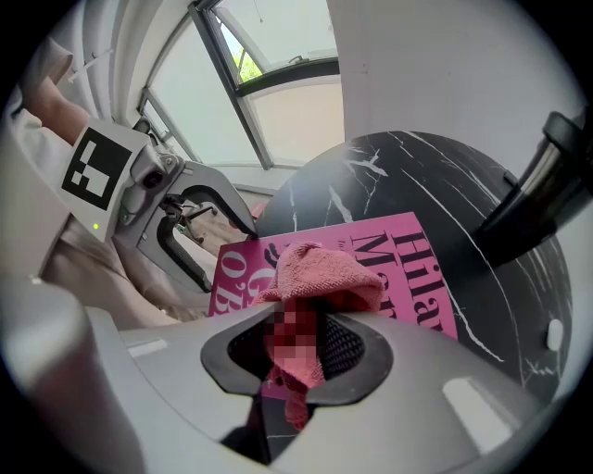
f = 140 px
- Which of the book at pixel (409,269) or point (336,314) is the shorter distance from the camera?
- Point (336,314)
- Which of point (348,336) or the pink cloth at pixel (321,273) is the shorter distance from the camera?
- Point (348,336)
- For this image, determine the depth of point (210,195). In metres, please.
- 0.13 m
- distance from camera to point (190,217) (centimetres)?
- 148 cm
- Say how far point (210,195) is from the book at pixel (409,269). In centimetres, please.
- 21 cm
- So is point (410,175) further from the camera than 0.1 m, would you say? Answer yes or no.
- Yes
